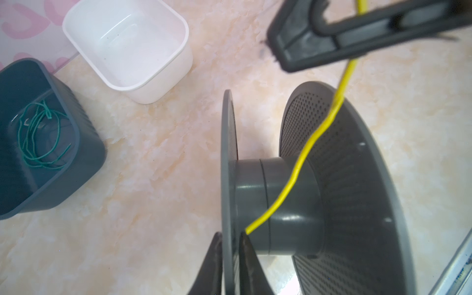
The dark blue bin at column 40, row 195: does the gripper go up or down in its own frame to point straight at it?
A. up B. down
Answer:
B.
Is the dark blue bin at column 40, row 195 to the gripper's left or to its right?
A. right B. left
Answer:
B.
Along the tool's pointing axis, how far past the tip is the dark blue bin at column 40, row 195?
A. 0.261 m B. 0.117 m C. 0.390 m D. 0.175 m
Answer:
B.
